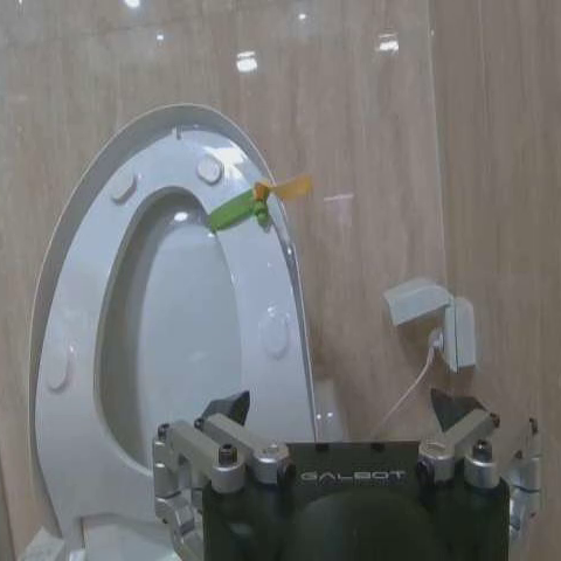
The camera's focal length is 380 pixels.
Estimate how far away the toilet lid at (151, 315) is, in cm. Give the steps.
Real size ~ 37.9 cm
Edges: (31, 333), (300, 295)
Apparent size = sqrt((300 - 31)**2 + (333 - 295)**2) = 272 px
Distance = focal length * real size / apparent size = 380 * 37.9 / 272 = 52.9 cm
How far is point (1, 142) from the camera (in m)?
0.836
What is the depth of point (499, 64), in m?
0.538
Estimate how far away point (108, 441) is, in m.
0.501
